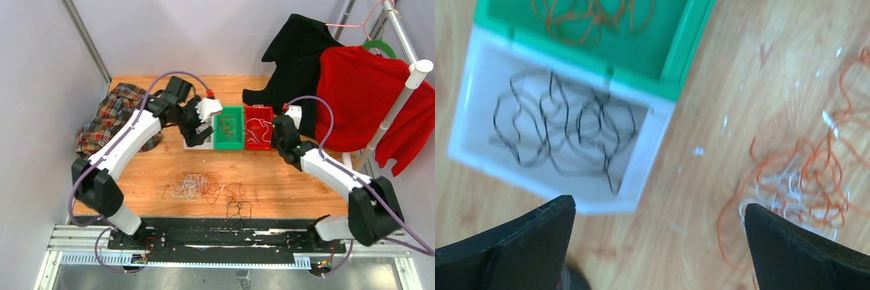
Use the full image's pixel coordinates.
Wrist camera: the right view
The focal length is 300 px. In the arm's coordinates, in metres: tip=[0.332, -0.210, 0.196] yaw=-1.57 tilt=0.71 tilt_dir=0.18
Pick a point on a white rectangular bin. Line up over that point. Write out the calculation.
White rectangular bin: at (648, 158)
Going straight down, the gripper lands at: (685, 157)
Offset right in the image ≈ -0.034 m
Offset up in the image ≈ 0.002 m
Image right, in the arm's axes = (cos(yaw), sin(yaw)) = (cos(-1.57), sin(-1.57)) = (0.001, -1.000)
Image up, in the arm's axes = (-sin(yaw), cos(yaw)) = (1.000, 0.001)
Move = offset right × image right + offset up × image up = -0.034 × (0.001, -1.000) + 0.002 × (1.000, 0.001) = (0.002, 0.034) m
Goal = tip + move = (0.332, -0.210) + (0.002, 0.034) = (0.334, -0.176) m
Distance to move = √(0.002² + 0.034²) = 0.034 m
Lined up already (within 0.02 m)? 0.034 ≥ 0.02, so no
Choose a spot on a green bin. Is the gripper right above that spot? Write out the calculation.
Green bin: at (686, 48)
Going straight down, the gripper lands at: (685, 157)
Offset right in the image ≈ 0.000 m
Offset up in the image ≈ 0.105 m
Image right, in the arm's axes = (cos(yaw), sin(yaw)) = (cos(-1.57), sin(-1.57)) = (0.001, -1.000)
Image up, in the arm's axes = (-sin(yaw), cos(yaw)) = (1.000, 0.001)
Move = offset right × image right + offset up × image up = 0.000 × (0.001, -1.000) + 0.105 × (1.000, 0.001) = (0.105, 0.000) m
Goal = tip + move = (0.332, -0.210) + (0.105, 0.000) = (0.437, -0.210) m
Distance to move = √(0.105² + 0.000²) = 0.105 m
Lined up (within 0.02 m)? 0.105 ≥ 0.02, so no
